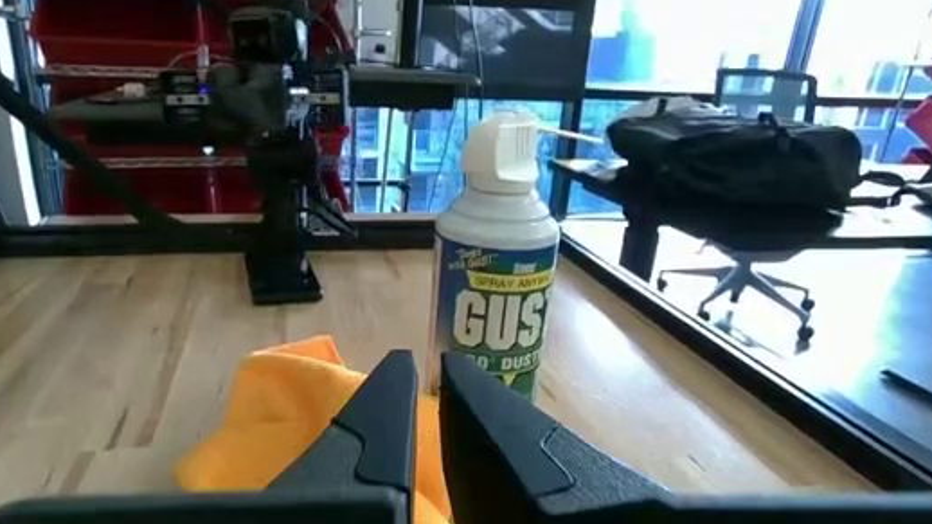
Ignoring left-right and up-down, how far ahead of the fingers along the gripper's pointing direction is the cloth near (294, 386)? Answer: about 194mm
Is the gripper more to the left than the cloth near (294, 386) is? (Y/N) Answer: N
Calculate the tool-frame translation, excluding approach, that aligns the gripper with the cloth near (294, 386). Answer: left 63mm / down 119mm
